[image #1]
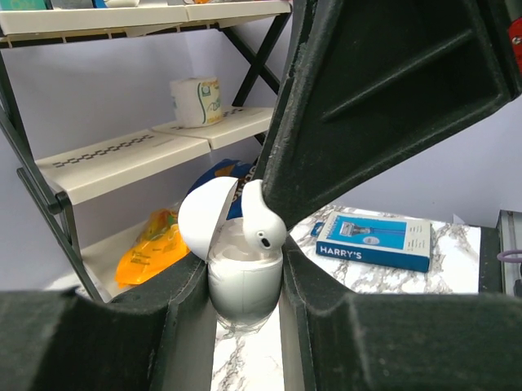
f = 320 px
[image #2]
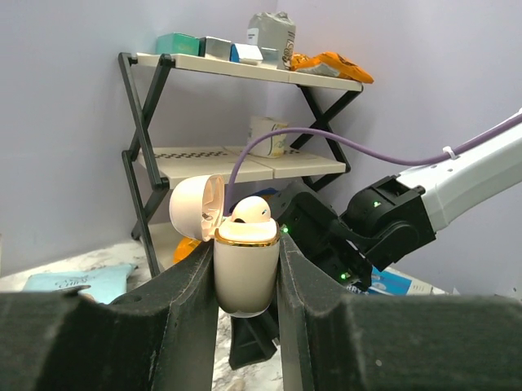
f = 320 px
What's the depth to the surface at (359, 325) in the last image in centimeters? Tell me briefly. It's about 3.2 centimetres away.
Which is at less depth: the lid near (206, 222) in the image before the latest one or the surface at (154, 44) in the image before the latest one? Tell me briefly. The closer one is the lid near (206, 222) in the image before the latest one.
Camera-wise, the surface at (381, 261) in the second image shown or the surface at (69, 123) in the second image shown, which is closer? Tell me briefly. The surface at (381, 261) in the second image shown sits closer.
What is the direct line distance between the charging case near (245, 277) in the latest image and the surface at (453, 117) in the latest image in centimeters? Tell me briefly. The distance is about 79.7 centimetres.
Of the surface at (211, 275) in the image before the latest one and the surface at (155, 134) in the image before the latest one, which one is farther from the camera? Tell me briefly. The surface at (155, 134) in the image before the latest one lies farther out.
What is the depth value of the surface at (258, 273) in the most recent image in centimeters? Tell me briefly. Looks like 9.4 centimetres.
